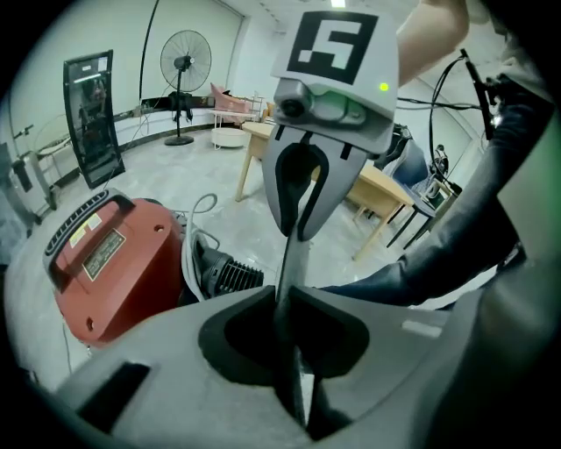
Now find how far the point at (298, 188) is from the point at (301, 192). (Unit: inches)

0.3 in.

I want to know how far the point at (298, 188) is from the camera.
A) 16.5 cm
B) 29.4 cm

A)

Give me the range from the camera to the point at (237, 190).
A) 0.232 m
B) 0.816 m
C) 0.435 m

B)

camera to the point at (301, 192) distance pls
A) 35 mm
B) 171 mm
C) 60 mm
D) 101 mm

B)

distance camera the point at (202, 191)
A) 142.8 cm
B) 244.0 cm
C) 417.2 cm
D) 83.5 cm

D)

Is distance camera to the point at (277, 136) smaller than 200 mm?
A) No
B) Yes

B)

